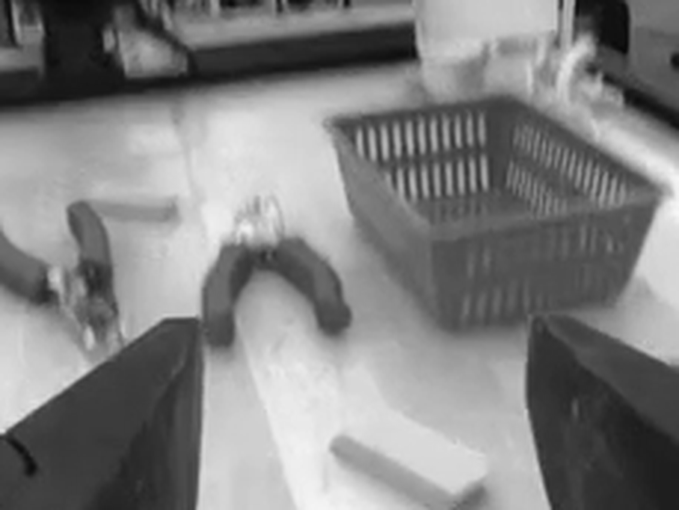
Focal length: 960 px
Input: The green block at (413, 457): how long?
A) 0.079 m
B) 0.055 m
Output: B
